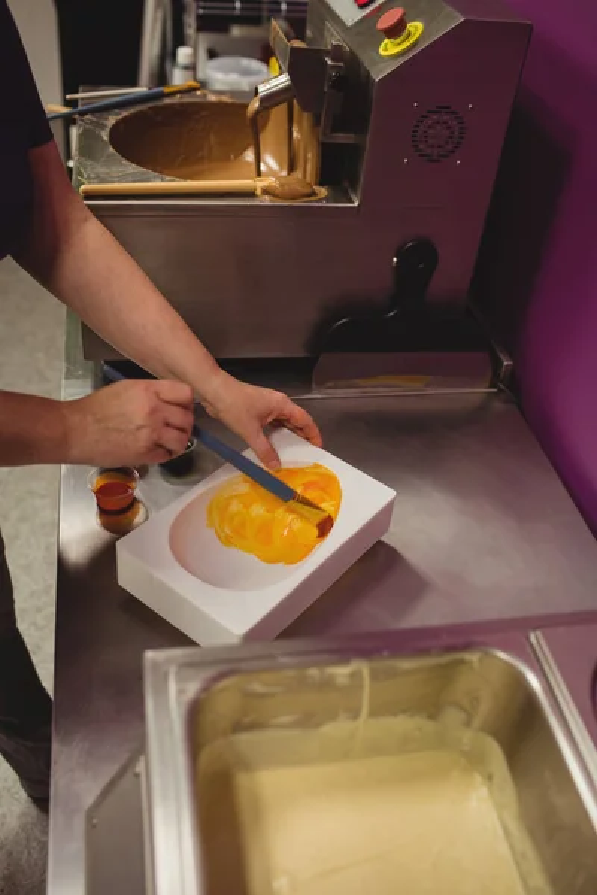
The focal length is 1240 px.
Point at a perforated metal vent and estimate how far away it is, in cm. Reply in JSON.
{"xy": [438, 133], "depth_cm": 134.1}
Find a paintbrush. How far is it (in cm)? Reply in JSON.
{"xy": [257, 475], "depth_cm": 123.9}
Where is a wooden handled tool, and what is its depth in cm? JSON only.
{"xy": [214, 187], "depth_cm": 135.7}
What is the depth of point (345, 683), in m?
1.046
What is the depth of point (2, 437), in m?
1.116
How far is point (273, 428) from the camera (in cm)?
132.9
